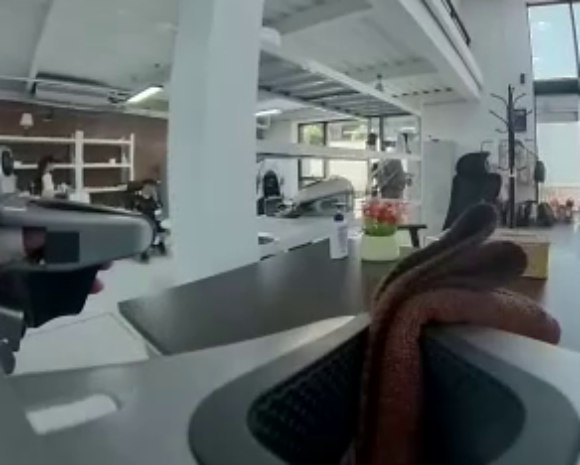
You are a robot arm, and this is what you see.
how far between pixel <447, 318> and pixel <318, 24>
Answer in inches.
Approximately 123.4 in.
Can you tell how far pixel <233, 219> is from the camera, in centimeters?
Approximately 111.6 cm.
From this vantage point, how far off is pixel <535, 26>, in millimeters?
Approximately 3376 mm.
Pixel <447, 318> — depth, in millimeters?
Approximately 89 mm.
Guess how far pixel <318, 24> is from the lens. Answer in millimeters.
Approximately 2495 mm.
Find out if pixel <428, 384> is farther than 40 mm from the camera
Yes.
